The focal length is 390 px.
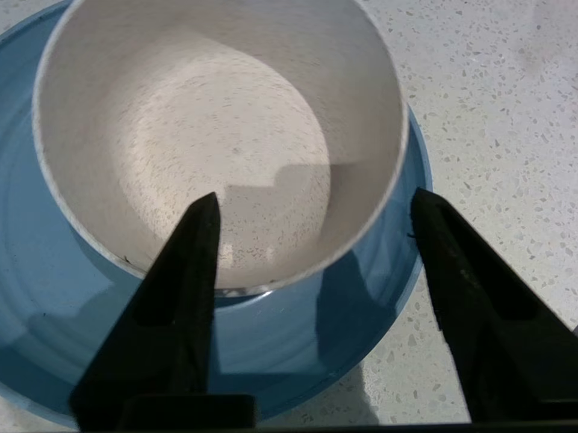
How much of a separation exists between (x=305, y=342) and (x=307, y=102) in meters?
0.113

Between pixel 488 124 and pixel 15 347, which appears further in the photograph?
pixel 488 124

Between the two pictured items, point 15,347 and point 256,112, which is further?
point 256,112

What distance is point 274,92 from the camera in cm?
19.3

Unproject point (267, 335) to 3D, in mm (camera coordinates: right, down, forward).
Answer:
(-9, 49, 160)

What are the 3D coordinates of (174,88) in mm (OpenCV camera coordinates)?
(-54, -61, 187)

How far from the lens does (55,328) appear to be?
151mm

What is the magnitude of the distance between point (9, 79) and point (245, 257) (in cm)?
13.7

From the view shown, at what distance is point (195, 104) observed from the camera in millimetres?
189

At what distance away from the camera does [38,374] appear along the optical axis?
136mm

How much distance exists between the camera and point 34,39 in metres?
0.184

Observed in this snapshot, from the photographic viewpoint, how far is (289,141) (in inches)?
7.49

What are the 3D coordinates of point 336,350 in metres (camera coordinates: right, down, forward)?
(0.019, 0.053, 0.152)

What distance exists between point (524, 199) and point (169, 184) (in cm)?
18.5

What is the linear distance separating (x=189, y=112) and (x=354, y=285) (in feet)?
0.368

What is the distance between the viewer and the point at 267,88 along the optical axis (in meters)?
0.192

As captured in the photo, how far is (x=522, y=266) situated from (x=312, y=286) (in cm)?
11.0

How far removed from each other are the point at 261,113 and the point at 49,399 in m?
0.144

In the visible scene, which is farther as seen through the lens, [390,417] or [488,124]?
[488,124]

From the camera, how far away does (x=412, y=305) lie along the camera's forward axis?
0.592 ft

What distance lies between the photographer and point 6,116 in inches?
7.10
